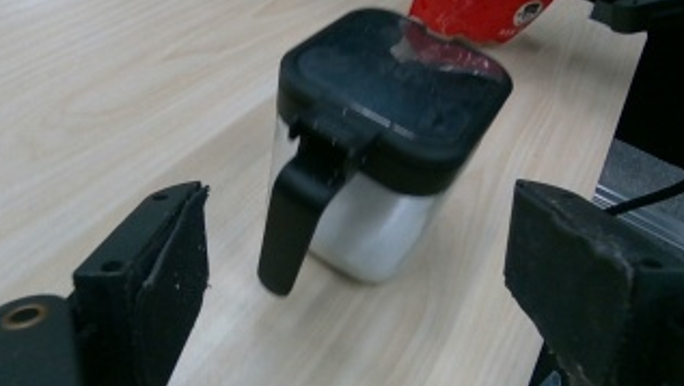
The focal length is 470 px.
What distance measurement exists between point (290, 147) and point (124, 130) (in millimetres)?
123

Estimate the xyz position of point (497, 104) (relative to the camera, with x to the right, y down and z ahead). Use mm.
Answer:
(56, -32, 172)

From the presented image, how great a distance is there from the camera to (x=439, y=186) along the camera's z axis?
0.161 m

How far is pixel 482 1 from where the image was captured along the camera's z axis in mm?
330

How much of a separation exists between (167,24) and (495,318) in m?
0.271

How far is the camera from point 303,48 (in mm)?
168

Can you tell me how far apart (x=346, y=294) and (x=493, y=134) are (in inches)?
6.15

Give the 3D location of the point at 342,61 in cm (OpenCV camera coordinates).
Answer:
(0.0, -4.7, 16.7)

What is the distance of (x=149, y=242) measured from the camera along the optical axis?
0.245ft

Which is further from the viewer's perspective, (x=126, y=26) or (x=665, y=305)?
(x=126, y=26)

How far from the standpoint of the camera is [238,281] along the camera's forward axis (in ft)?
0.662

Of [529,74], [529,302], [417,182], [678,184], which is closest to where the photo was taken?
[529,302]

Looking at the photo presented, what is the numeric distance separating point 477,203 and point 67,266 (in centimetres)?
20.2

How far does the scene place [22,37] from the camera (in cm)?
27.2

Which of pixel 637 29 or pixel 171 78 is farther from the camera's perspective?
pixel 637 29

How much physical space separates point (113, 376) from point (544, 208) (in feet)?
0.257

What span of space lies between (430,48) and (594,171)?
0.175 m

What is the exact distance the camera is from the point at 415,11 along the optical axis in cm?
35.1

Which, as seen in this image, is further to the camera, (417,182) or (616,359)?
(417,182)

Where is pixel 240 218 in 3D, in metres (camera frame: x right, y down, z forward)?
(-0.048, 0.012, 0.222)

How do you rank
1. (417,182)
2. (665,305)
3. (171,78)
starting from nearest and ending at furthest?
(665,305) → (417,182) → (171,78)

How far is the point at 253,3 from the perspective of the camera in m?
0.350

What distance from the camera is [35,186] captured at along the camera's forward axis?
0.209m
